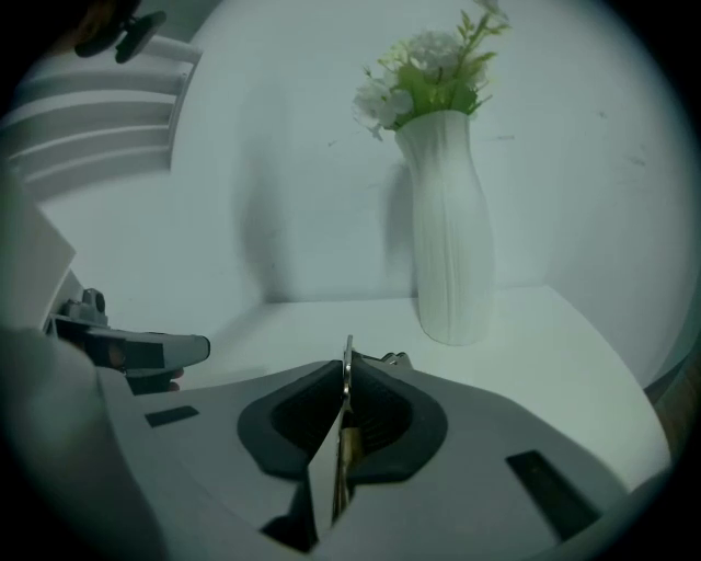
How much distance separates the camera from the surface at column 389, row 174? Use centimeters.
Estimated at 24.2 cm.
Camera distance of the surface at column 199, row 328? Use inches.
The depth is 30.0 in.
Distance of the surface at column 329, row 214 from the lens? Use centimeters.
Around 31.1 cm.
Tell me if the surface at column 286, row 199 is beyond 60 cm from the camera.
No
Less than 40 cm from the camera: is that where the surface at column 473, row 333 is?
Yes
